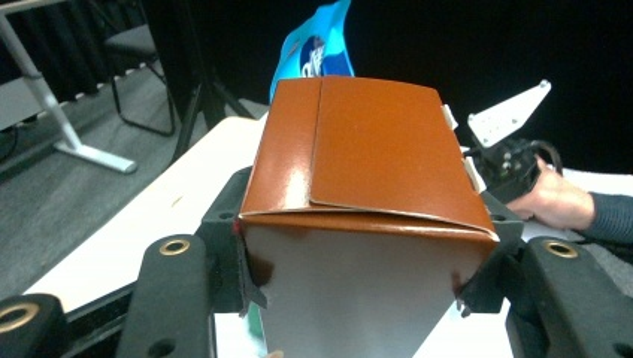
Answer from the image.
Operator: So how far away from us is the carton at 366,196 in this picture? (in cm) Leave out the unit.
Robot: 7.2
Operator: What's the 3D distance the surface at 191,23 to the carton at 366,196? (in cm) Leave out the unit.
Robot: 144.6
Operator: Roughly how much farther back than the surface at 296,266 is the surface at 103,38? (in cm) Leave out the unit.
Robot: 192.5
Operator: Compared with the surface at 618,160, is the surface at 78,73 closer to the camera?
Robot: nope
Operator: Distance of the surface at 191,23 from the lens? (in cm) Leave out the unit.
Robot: 127.5
